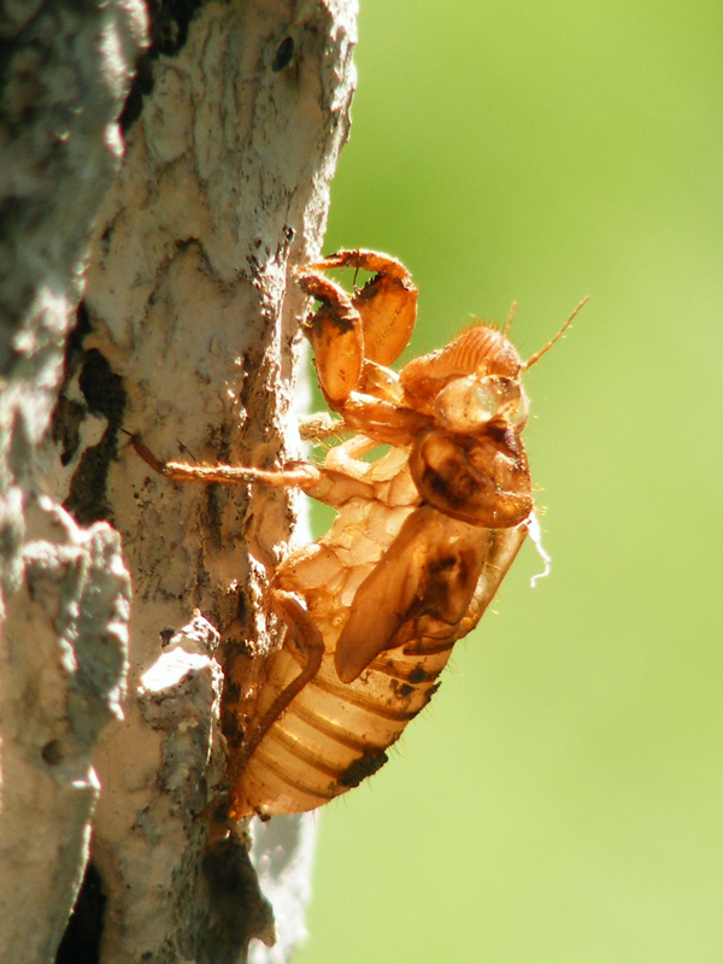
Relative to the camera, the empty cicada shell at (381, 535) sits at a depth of 8.3 centimetres.
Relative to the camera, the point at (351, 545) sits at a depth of 8.3 centimetres.
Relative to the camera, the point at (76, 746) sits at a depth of 6.0 centimetres.
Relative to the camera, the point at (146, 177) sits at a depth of 6.7 centimetres.
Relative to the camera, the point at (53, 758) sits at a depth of 6.0 centimetres.
